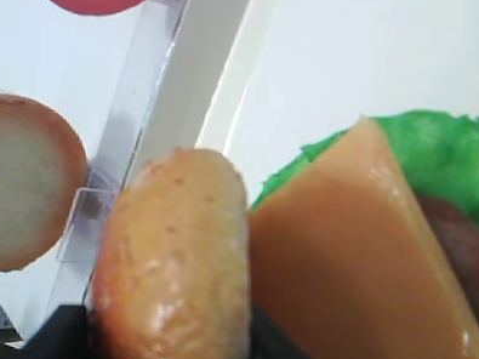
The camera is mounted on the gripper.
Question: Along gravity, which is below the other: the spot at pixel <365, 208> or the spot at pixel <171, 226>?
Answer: the spot at pixel <365, 208>

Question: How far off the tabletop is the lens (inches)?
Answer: 7.1 in

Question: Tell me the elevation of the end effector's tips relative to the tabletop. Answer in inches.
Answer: 4.0 in

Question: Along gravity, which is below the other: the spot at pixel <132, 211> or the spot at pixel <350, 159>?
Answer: the spot at pixel <350, 159>

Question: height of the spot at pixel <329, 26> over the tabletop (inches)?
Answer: 0.0 in

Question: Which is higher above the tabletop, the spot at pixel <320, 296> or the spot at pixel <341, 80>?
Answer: the spot at pixel <320, 296>

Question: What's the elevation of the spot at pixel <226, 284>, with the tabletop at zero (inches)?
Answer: 4.4 in

